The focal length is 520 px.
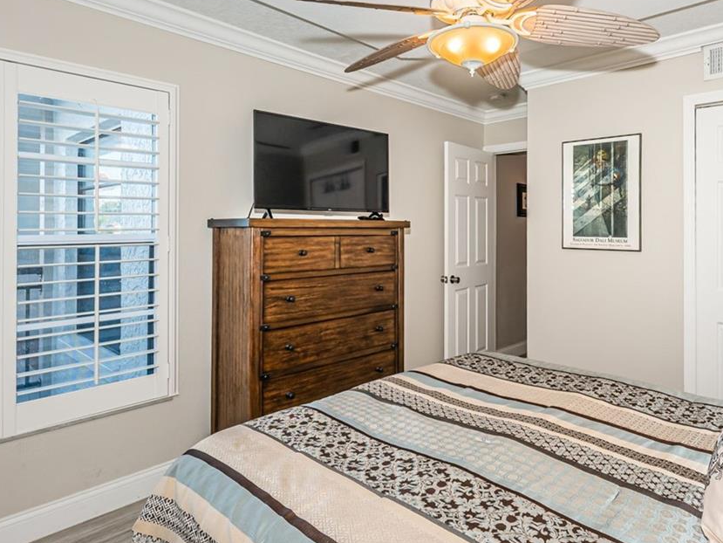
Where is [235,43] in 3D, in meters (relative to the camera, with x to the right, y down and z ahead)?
(-0.74, -1.42, 3.25)

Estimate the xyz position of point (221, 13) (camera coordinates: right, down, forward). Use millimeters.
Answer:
(-757, -1481, 3001)

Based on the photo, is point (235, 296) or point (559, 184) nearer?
point (235, 296)

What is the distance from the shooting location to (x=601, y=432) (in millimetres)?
1634

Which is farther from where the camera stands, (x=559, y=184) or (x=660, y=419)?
(x=559, y=184)

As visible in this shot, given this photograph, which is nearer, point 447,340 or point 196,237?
point 196,237

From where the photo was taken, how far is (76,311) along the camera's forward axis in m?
2.83

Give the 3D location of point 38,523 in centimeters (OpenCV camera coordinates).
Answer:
(-146, 116, 279)

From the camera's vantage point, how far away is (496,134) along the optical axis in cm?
491

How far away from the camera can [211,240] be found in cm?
330

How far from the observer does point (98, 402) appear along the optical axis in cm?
294

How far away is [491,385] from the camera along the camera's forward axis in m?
2.16

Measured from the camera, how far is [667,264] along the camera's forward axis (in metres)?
3.12

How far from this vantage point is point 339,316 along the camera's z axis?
134 inches

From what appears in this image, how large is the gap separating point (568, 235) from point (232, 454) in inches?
114

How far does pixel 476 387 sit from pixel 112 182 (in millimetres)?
2093

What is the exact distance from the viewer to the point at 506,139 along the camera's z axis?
4.85 m

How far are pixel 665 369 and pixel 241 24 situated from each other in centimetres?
344

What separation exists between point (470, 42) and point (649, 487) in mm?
1491

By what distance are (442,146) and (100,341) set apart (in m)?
2.97

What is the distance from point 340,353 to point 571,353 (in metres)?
1.70

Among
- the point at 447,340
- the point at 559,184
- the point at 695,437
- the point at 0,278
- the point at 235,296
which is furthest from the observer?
the point at 447,340

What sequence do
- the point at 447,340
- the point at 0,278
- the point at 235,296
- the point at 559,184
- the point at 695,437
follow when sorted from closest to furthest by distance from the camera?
the point at 695,437 < the point at 0,278 < the point at 235,296 < the point at 559,184 < the point at 447,340
